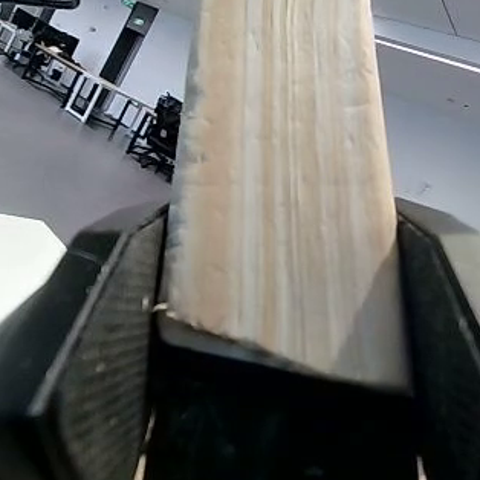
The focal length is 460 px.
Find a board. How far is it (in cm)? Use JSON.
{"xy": [282, 90], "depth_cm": 9.0}
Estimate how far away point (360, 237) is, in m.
0.08
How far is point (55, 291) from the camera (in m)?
0.06
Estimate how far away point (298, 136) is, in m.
0.09
